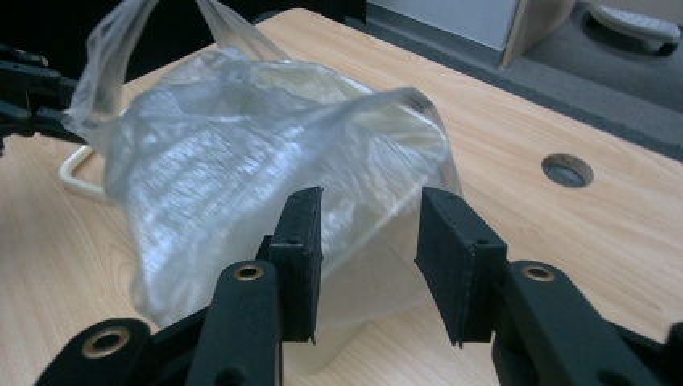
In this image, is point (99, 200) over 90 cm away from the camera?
no
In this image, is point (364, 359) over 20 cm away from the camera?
yes
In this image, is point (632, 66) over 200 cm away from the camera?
no
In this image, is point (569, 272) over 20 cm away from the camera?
yes
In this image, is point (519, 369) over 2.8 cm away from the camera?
yes
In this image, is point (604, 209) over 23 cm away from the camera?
yes
